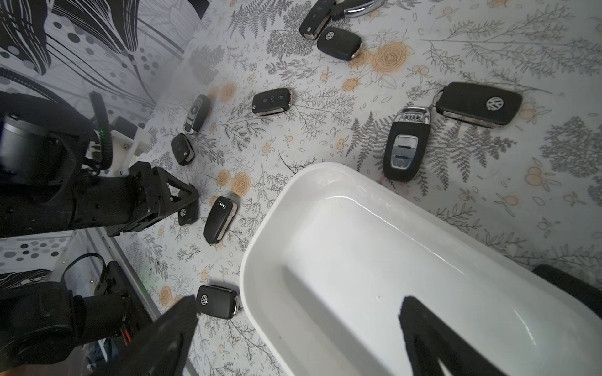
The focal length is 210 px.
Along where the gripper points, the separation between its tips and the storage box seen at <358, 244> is 0.119 m.
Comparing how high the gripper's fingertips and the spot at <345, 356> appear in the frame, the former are higher.
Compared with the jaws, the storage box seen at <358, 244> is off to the right.
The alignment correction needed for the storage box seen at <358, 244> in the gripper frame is 0.065 m right and 0.067 m down.
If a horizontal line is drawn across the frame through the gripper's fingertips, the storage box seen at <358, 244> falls above it.
